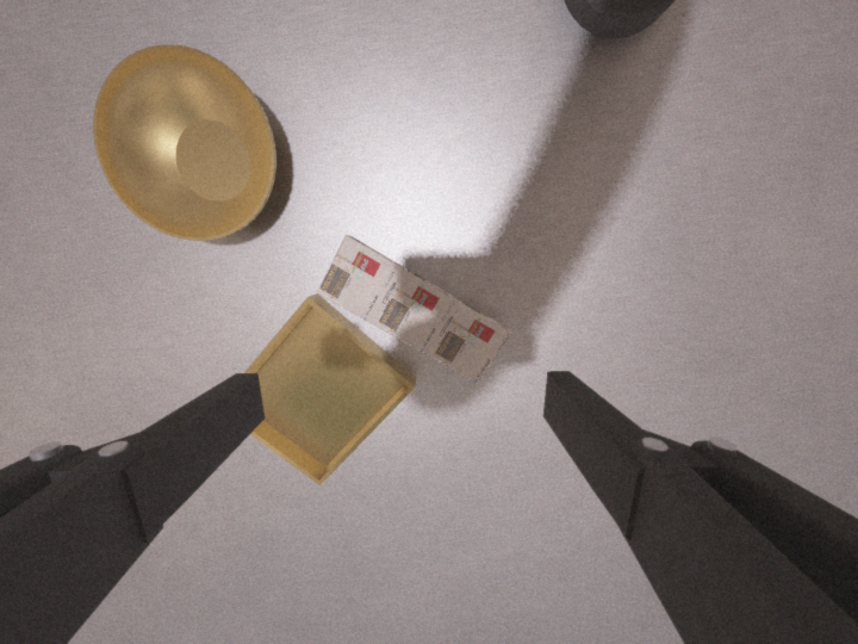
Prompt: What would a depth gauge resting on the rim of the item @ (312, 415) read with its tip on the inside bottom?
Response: approximately 1.8 cm

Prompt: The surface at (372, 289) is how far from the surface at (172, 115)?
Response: approximately 19.9 cm

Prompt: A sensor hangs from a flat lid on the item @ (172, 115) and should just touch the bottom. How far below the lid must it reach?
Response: approximately 2.9 cm

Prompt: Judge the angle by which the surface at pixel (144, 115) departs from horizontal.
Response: approximately 37°

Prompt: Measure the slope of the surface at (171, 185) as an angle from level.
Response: approximately 30°

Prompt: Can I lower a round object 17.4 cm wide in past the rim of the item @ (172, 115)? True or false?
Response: false

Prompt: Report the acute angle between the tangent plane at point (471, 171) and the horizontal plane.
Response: approximately 0°

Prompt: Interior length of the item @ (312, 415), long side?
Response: approximately 12.5 cm

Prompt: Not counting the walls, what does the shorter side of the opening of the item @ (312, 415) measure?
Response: approximately 10.9 cm

